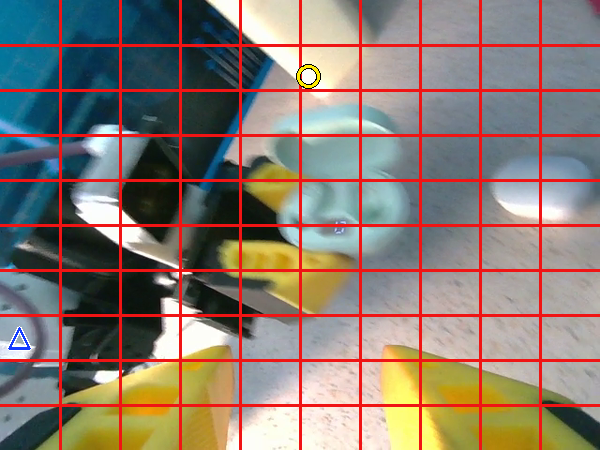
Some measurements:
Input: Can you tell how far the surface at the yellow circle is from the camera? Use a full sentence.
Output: Measured from the camera, the surface at the yellow circle is 51.7 cm away.
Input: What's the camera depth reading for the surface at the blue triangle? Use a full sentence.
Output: The depth at the surface at the blue triangle is 24.6 cm.
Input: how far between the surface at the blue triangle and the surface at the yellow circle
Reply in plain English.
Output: Straight-line distance, the surface at the blue triangle to the surface at the yellow circle: 44.4 cm.
